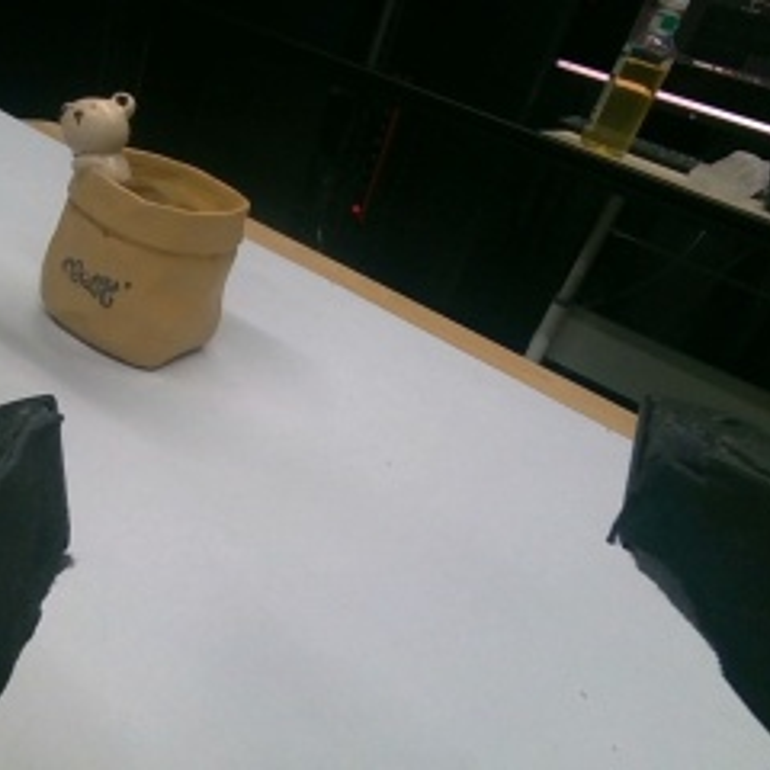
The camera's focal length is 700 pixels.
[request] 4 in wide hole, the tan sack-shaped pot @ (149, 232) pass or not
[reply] Yes.
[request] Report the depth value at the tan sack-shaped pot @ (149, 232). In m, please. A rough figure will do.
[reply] ~0.28 m.
